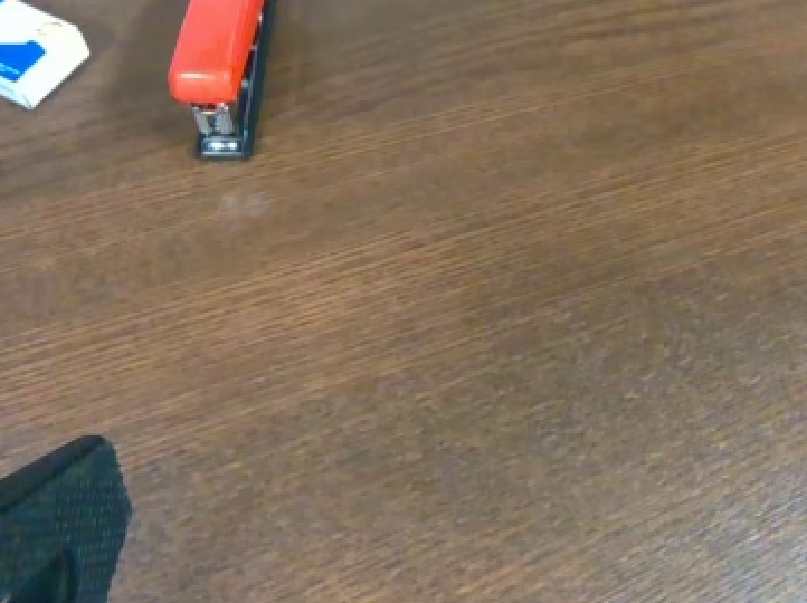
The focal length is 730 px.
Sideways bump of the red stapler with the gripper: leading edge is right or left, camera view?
left
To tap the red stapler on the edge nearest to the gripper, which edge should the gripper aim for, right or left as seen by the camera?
right
